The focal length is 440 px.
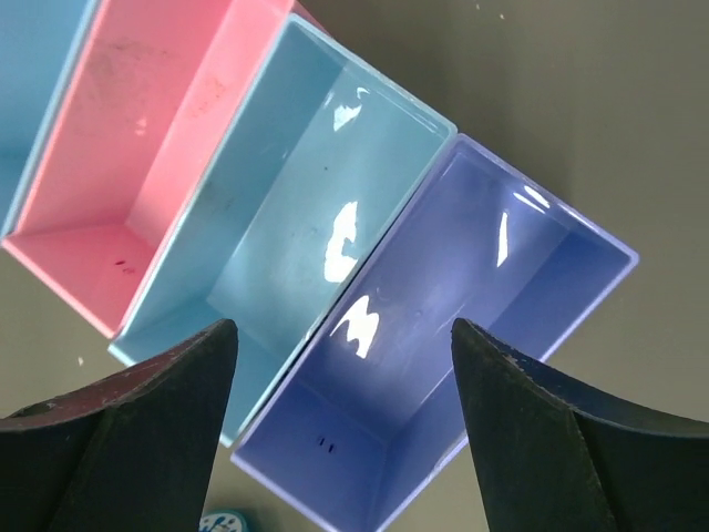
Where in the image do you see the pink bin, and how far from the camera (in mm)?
[133, 144], 234 mm

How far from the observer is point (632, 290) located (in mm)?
207

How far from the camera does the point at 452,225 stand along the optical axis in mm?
221

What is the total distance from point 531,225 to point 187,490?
0.598 ft

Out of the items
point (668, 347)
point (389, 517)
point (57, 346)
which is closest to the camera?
point (389, 517)

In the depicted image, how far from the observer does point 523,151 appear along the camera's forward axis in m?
0.207

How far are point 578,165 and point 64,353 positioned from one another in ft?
1.160

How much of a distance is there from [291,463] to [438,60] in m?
0.206

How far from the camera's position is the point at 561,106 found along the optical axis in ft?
0.654

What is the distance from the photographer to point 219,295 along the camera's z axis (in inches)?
10.37

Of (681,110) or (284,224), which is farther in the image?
(284,224)

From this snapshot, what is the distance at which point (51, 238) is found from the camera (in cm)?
22.2

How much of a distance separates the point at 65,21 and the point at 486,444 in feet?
0.968

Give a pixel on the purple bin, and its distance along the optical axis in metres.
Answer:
(427,299), 0.233 metres

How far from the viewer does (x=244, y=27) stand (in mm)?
226

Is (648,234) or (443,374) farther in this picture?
(443,374)

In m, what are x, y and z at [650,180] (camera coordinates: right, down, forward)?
(0.135, -0.041, 0.195)

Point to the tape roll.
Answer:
(227,521)

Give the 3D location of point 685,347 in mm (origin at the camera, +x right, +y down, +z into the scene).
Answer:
(159, 37, 206)

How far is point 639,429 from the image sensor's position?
0.056m
